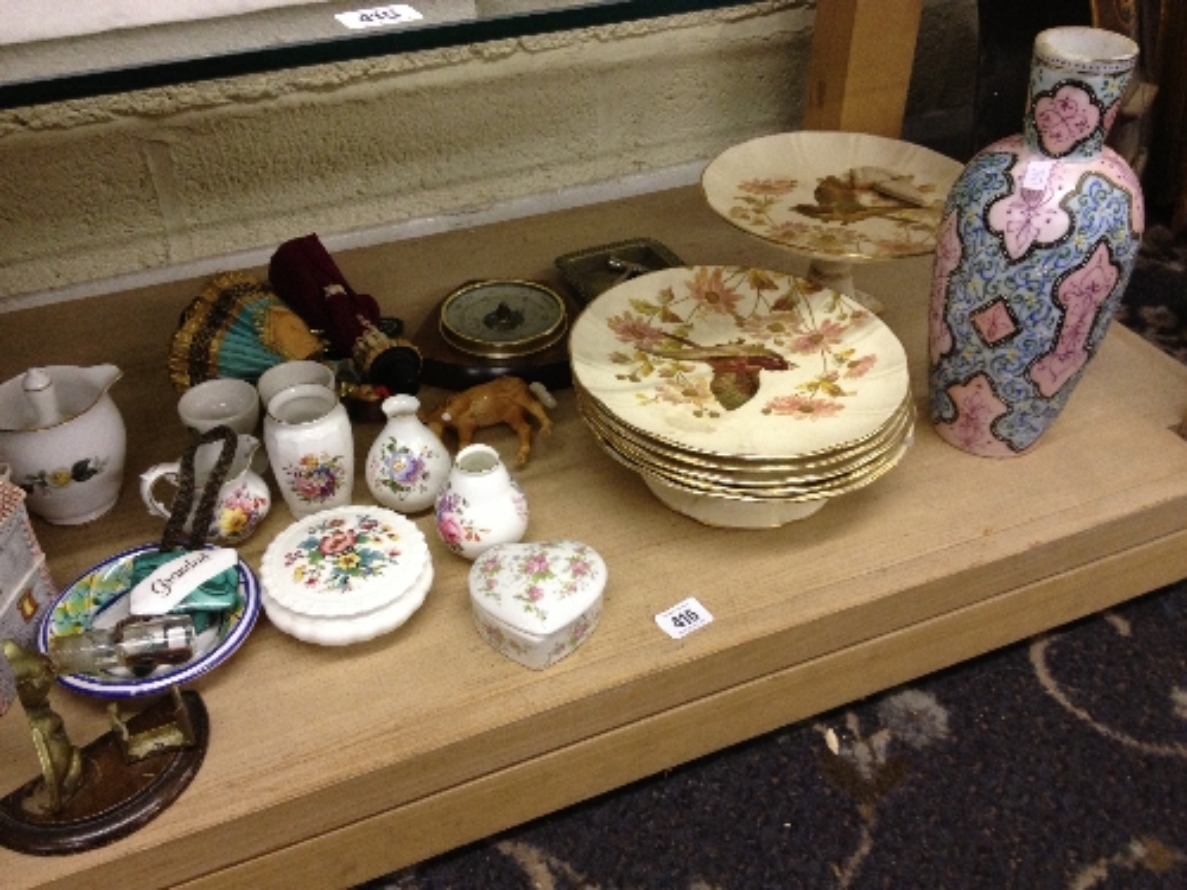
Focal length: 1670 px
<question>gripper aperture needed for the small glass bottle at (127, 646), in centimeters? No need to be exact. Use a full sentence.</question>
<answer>To fit around the small glass bottle at (127, 646), the fingers should spread 3 cm.</answer>
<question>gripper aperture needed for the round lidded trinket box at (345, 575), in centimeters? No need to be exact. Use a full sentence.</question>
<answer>To fit around the round lidded trinket box at (345, 575), the fingers should spread 11 cm.</answer>
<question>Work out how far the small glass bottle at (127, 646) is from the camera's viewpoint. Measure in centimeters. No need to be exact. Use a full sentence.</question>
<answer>The small glass bottle at (127, 646) has a depth from the camera of 98 cm.</answer>
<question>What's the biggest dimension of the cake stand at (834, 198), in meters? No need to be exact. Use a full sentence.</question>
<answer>Judging from the image, the cake stand at (834, 198) is about 0.19 m long.</answer>
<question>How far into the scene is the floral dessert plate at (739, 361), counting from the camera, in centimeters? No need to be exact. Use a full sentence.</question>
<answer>From the viewpoint of this photo, the floral dessert plate at (739, 361) is 119 cm away.</answer>
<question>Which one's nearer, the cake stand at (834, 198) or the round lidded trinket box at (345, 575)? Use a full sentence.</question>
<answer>Weighing the cake stand at (834, 198) against the round lidded trinket box at (345, 575) for camera distance, the nearer is the round lidded trinket box.</answer>
